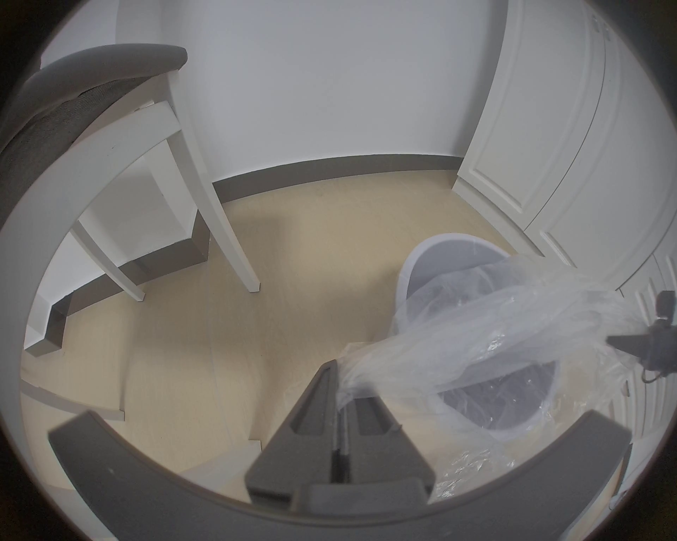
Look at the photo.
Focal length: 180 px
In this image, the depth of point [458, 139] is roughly 769 mm.
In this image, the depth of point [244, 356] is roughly 326 mm.
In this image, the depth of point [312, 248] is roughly 500 mm.
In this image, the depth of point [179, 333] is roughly 332 mm.
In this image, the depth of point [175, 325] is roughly 341 mm.
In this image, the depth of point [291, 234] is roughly 528 mm.
